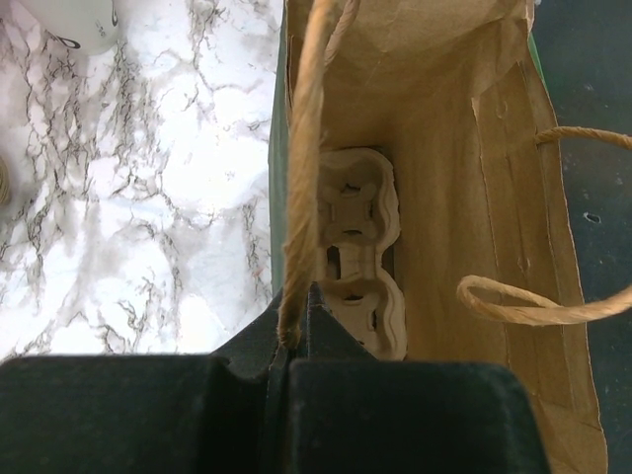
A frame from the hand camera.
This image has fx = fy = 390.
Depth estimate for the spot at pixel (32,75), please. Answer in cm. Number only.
38.4
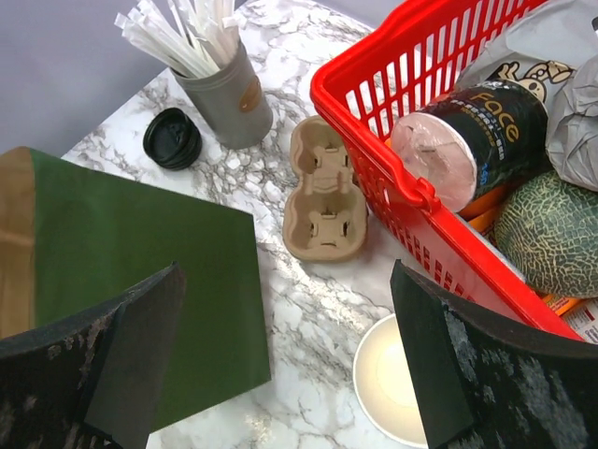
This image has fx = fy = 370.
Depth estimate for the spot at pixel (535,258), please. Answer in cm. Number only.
31.5
